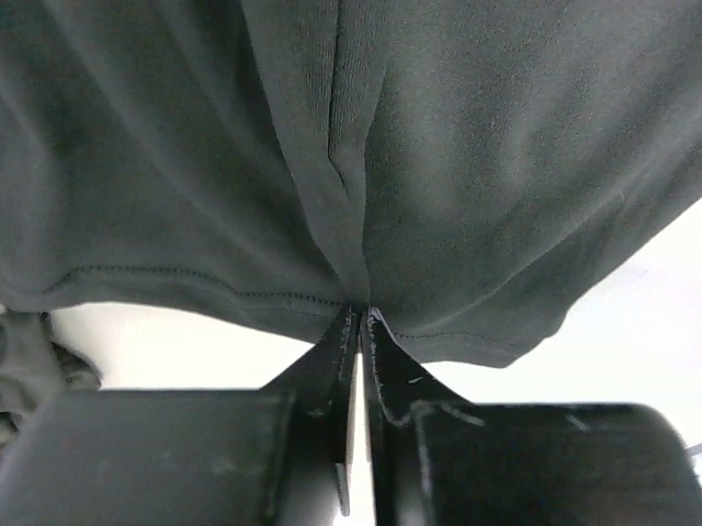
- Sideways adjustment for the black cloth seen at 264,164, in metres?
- left: 0.026 m
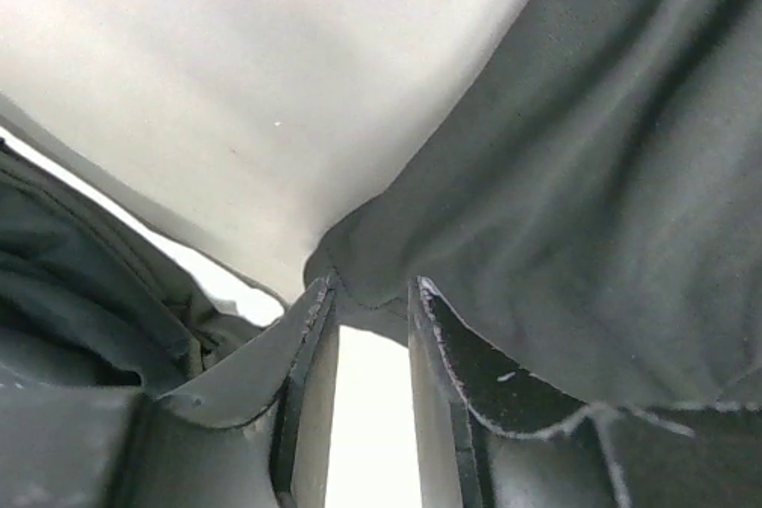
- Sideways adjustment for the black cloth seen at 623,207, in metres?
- right: 0.070 m
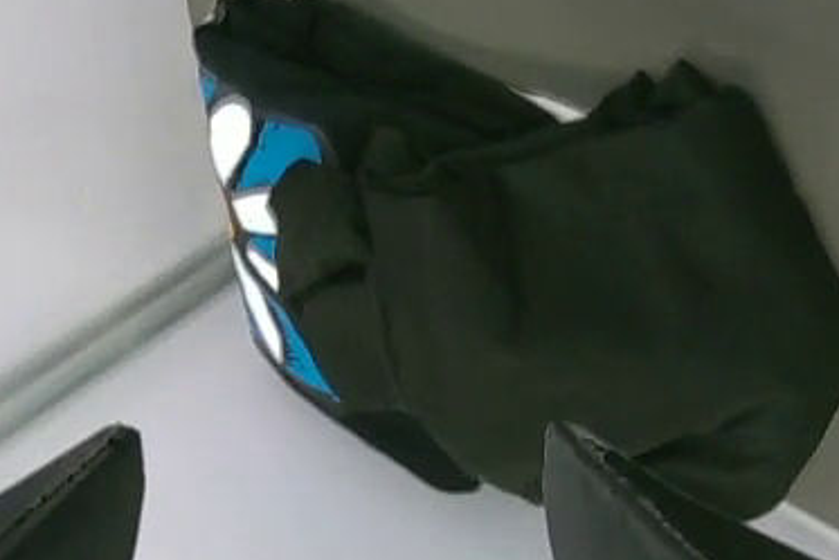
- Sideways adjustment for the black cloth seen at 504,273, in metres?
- right: 0.059 m
